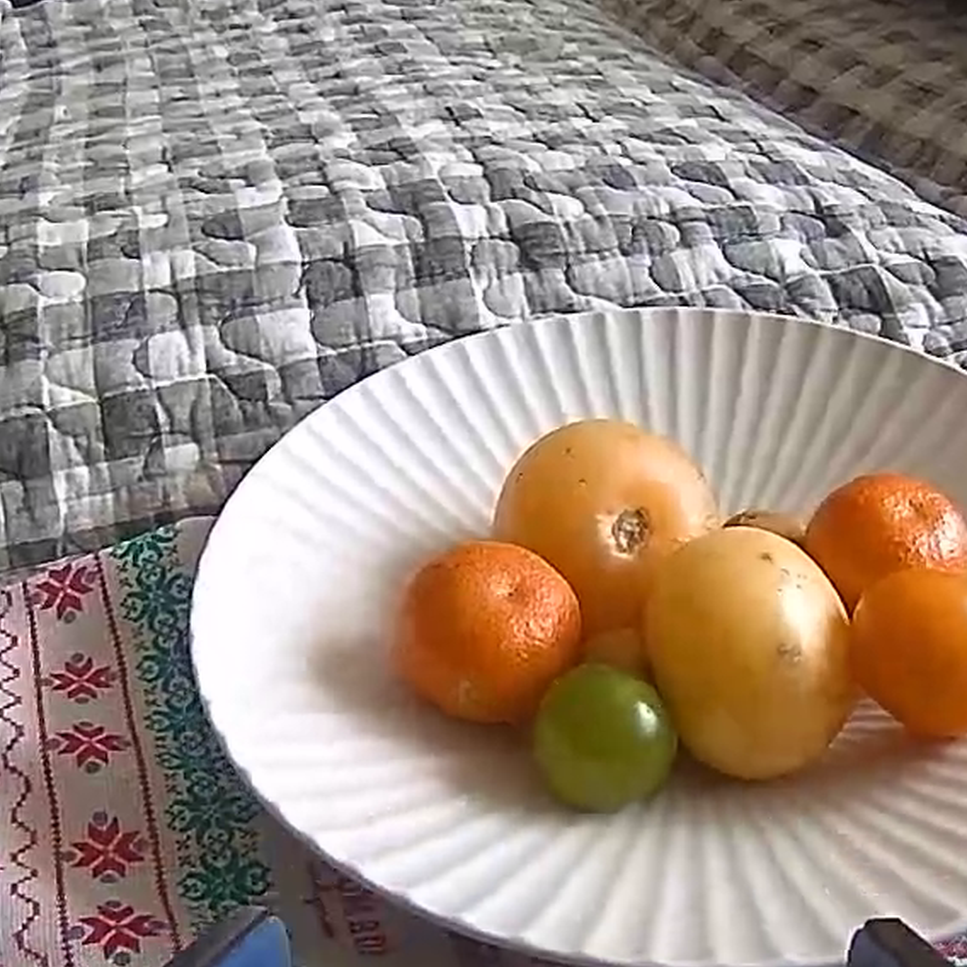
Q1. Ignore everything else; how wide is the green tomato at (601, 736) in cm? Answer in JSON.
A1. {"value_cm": 2.6}

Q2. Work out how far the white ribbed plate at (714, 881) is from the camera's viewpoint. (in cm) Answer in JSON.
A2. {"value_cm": 22.2}

